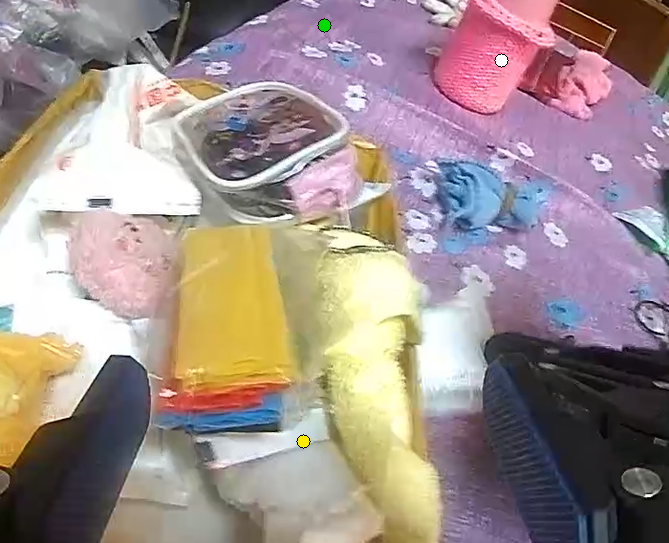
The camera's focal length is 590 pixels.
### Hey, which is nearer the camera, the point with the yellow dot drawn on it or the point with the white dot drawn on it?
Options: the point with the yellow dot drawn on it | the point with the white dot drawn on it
the point with the yellow dot drawn on it

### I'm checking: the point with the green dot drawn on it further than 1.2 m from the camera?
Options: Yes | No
No

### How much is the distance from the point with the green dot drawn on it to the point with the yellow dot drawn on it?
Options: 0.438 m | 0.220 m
0.438 m

